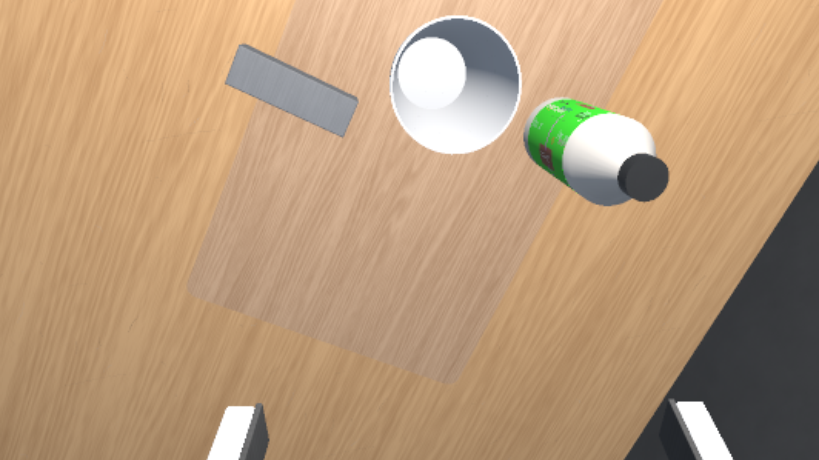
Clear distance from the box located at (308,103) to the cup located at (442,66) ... 0.030 metres
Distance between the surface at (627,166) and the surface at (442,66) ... 0.203 metres
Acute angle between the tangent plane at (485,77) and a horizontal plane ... 82 degrees
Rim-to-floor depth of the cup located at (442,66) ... 0.119 metres
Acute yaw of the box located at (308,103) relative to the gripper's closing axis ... 26 degrees
